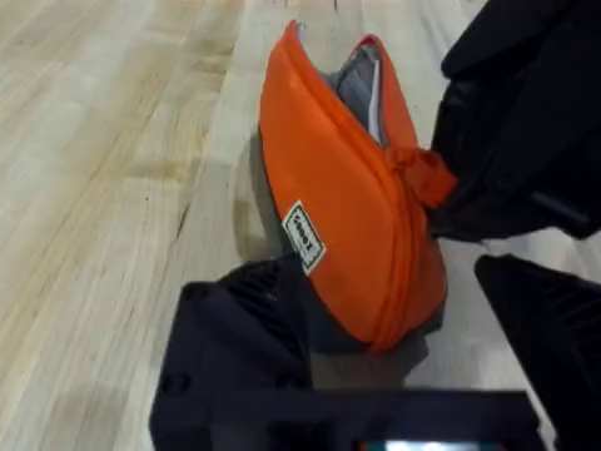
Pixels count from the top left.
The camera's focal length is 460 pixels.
For this image, determine the depth of the spot at 60,234. Tell me briefly.
Roughly 264 mm from the viewpoint.
For this image, determine the depth of the small white label at 303,236. Tell me briefly.
Roughly 241 mm from the viewpoint.
For this image, determine the depth of the spot at 75,204. Tell me briefly.
Roughly 281 mm from the viewpoint.
